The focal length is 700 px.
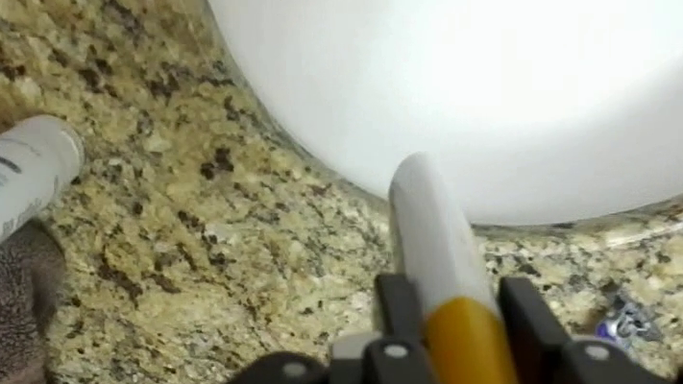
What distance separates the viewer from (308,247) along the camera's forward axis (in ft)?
1.225

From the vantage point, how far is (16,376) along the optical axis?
1.245 ft

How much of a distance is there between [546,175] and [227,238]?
169 millimetres

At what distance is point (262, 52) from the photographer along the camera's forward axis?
13.06 inches

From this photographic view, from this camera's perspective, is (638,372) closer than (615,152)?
Yes

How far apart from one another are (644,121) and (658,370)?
143 millimetres

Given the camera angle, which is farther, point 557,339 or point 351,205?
point 351,205

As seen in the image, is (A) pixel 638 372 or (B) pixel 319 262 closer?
(A) pixel 638 372

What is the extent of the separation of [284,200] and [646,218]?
18.2cm

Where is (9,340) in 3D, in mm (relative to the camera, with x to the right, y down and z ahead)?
(-172, 77, 357)

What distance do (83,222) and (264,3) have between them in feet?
0.527

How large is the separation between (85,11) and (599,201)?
10.49 inches

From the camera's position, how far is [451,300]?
0.148m

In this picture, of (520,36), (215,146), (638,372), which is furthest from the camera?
(215,146)

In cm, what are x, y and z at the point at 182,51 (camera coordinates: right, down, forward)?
(-7.4, -6.5, 33.3)

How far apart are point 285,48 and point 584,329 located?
21.9cm

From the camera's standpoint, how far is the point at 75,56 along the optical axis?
0.341 metres

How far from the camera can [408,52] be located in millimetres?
332

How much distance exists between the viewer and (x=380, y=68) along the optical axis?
0.334 metres

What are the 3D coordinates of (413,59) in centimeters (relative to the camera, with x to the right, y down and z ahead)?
(3.3, -6.2, 33.3)

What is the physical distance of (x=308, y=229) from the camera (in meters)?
0.369

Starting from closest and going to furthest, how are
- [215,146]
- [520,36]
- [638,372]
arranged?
1. [638,372]
2. [520,36]
3. [215,146]

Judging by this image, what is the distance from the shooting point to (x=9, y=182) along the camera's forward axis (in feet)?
0.974
